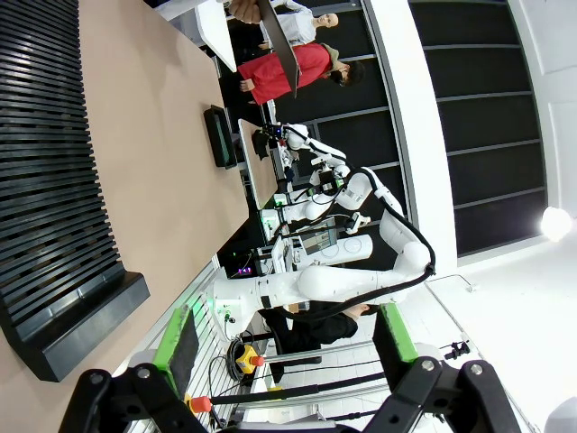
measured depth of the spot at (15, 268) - 191 mm.
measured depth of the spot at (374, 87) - 4612 mm.
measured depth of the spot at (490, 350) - 2899 mm.
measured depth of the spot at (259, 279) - 1043 mm.
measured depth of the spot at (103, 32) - 383 mm.
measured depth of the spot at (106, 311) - 269 mm.
